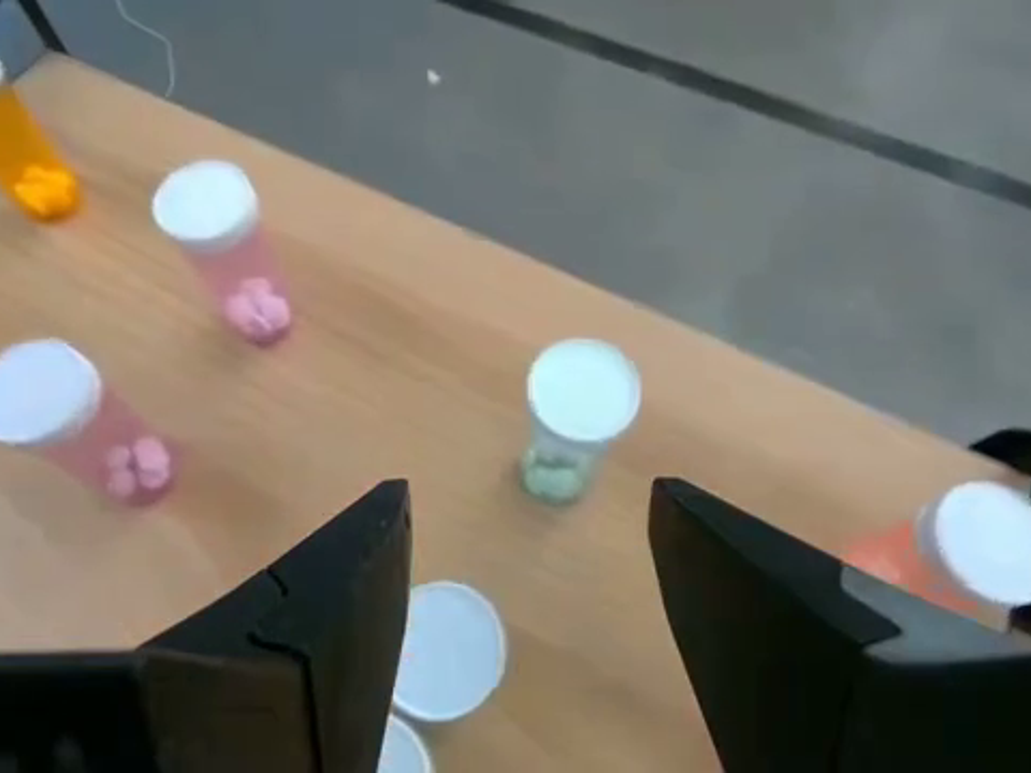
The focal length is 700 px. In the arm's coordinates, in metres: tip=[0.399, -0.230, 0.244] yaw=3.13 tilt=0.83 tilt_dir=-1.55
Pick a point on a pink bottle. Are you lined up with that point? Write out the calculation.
Pink bottle: pixel (44, 406)
Where the gripper would land if lowered straight down: (524, 609)
Gap right in the image: about -0.109 m
Gap up in the image: about 0.033 m
Image right, in the arm's axes = (cos(yaw), sin(yaw)) = (cos(3.13), sin(3.13)) = (-1.000, 0.012)
Image up, in the arm's axes = (-sin(yaw), cos(yaw)) = (-0.012, -1.000)
Move = gap right * image right + gap up * image up = -0.109 * (-1.000, 0.012) + 0.033 * (-0.012, -1.000) = (0.109, -0.034) m
New position = tip + move = (0.399, -0.230) + (0.109, -0.034) = (0.508, -0.264) m
Distance to move = sqrt(0.109^2 + (-0.034)^2) = 0.114 m
Lined up (within 0.02 m)? 0.114 >= 0.02, so no
